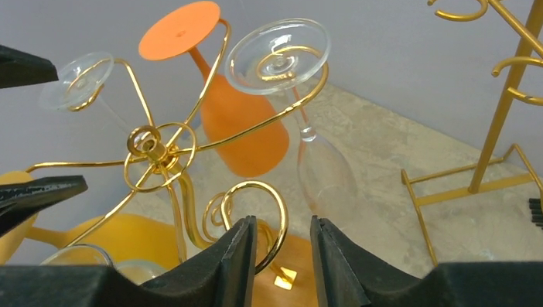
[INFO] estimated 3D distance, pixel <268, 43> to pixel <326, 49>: 0.043 metres
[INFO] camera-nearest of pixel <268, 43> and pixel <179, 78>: Pixel <268, 43>
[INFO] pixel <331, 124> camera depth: 0.613 metres
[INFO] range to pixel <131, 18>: 0.565 metres
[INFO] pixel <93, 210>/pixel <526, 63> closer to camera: Pixel <526, 63>
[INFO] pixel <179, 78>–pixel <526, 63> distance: 0.610 metres
